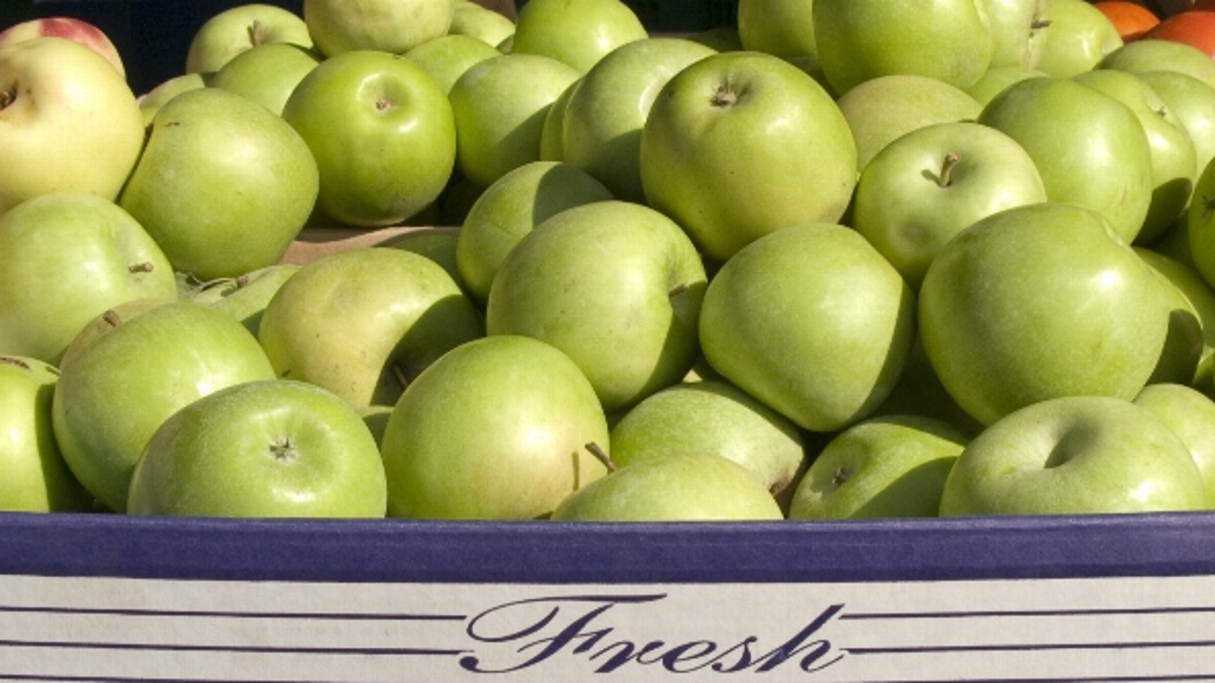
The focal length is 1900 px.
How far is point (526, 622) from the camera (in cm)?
50.2
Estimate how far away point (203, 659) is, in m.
0.510
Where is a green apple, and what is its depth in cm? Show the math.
Position in the image: (1074, 463)
Edge pixels: (950, 473), (1191, 459)
Apparent span = √((1191 - 950)² + (473 - 459)²) = 241 px
Physical span ≈ 7.4 cm
Depth = focal length · physical span / apparent span = 1900 · 7.4 / 241 = 58.3 cm
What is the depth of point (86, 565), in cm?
50.2
